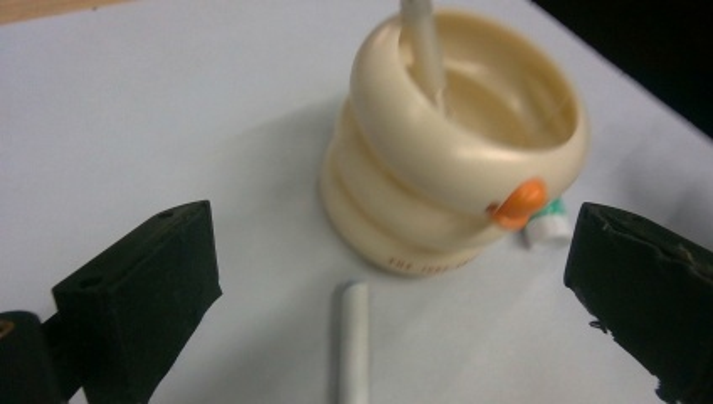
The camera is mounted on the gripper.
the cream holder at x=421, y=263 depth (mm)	175
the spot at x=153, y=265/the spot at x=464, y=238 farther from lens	spot at x=464, y=238
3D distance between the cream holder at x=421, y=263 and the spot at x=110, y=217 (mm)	150
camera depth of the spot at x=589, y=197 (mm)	271
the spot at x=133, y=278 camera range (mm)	62
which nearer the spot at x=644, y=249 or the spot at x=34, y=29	spot at x=644, y=249
